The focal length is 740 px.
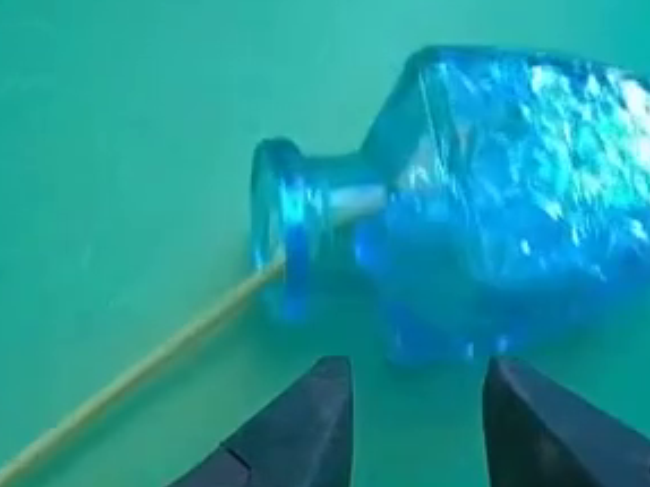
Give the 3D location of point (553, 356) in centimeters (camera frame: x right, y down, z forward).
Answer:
(7.5, 3.7, 23.6)

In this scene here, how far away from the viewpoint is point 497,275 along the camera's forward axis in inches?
6.53

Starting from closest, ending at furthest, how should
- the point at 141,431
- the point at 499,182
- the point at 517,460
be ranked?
the point at 517,460, the point at 499,182, the point at 141,431

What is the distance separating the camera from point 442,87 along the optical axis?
175 mm

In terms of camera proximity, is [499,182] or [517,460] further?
[499,182]

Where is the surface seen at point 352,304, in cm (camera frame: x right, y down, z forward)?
(0.9, 1.9, 23.2)

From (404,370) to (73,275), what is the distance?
10.5 centimetres

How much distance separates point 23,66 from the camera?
242 millimetres

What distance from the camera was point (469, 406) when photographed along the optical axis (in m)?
0.227

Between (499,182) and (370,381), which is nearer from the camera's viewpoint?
(499,182)

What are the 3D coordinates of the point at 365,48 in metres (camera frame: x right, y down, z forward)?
(0.015, -0.069, 0.263)

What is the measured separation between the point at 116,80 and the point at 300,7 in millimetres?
70

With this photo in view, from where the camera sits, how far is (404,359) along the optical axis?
19.8 cm

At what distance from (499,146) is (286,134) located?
9.3 centimetres

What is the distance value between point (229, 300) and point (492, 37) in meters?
0.139

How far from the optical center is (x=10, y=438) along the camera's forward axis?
207 millimetres

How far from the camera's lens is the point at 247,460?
71 millimetres

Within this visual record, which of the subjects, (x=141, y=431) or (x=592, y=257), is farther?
(x=141, y=431)

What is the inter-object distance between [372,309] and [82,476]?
9.8 centimetres

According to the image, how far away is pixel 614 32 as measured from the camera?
0.923ft

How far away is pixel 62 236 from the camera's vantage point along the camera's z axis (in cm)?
22.7

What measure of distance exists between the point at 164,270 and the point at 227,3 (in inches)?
3.91

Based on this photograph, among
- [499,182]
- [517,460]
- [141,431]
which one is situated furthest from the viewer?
[141,431]
